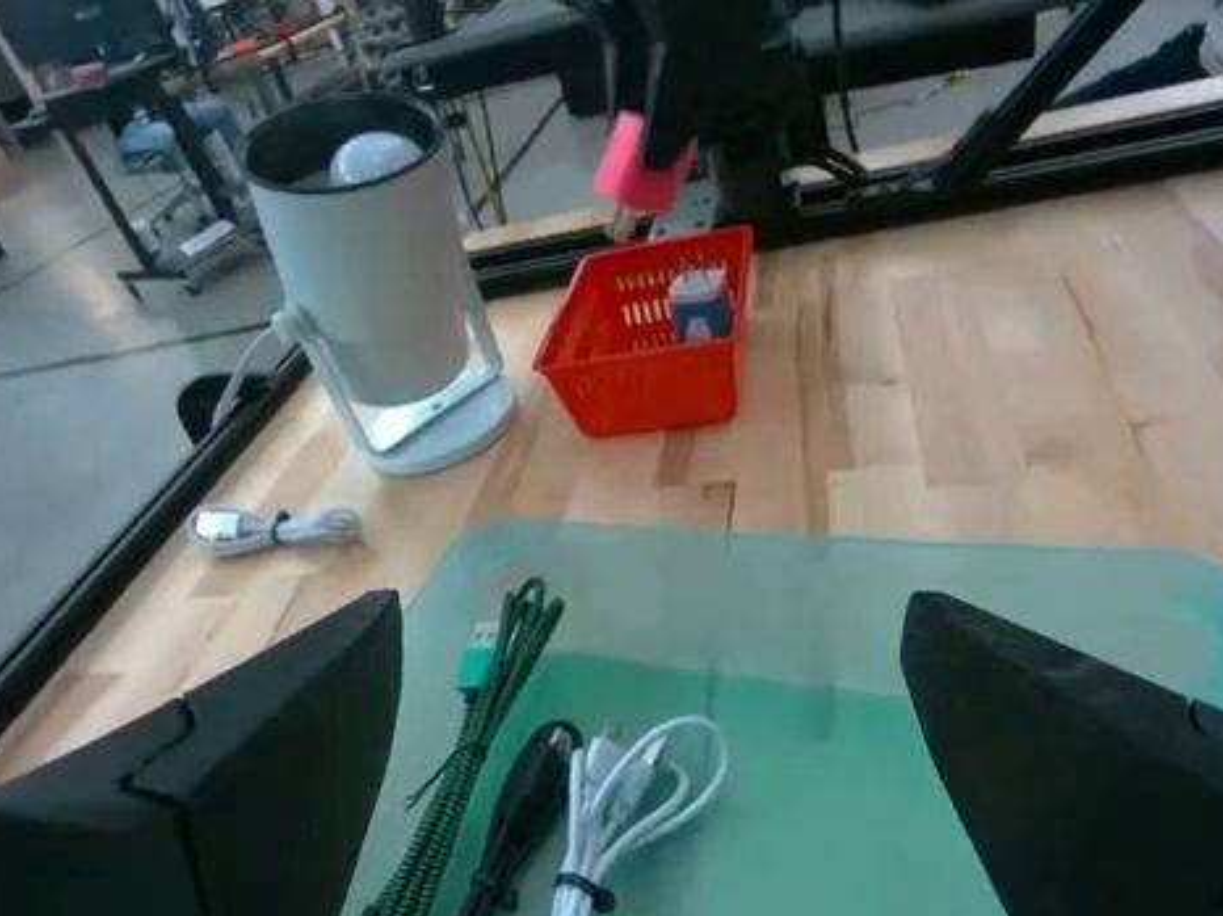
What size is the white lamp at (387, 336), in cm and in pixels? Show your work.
Real size ≈ 21.3 cm
Edge pixels: (324, 97), (422, 470)
Apparent size = √((422 - 324)² + (470 - 97)²) = 386 px
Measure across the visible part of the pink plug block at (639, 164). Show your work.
Real size ≈ 3.8 cm
Edge pixels: (604, 149), (680, 181)
Apparent size = √((680 - 604)² + (181 - 149)²) = 82 px
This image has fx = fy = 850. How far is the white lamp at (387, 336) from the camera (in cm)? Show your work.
Depth = focal length · real size / apparent size = 850 · 21.3 / 386 = 46.9 cm
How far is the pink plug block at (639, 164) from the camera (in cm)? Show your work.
Depth = focal length · real size / apparent size = 850 · 3.8 / 82 = 39.4 cm
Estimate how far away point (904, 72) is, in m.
0.868
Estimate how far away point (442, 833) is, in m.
0.284
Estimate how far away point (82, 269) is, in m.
4.637
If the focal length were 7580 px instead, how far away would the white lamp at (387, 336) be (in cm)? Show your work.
Depth = focal length · real size / apparent size = 7580 · 21.3 / 386 = 418.3 cm
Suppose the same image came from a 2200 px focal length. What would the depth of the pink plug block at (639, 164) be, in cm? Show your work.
Depth = focal length · real size / apparent size = 2200 · 3.8 / 82 = 102.0 cm
